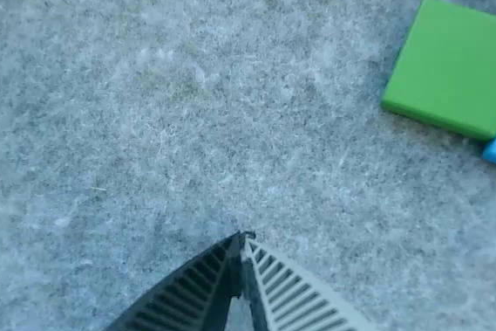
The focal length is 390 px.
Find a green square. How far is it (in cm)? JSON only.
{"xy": [458, 68], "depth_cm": 11.9}
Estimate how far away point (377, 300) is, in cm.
12.6
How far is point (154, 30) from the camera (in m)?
0.144
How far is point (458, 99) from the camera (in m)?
0.118
